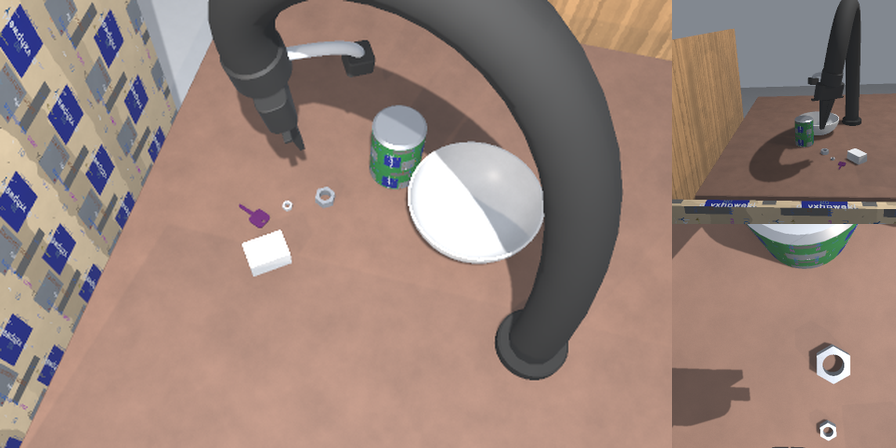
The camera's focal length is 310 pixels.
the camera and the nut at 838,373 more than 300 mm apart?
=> No
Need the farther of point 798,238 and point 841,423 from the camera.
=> I'd go with point 841,423.
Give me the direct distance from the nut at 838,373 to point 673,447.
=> I'd say 158 mm.
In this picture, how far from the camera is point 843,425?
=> Estimated at 260 mm.
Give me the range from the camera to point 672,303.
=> 263 mm.
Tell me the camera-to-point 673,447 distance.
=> 276 mm.
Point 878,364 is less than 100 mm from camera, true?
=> No
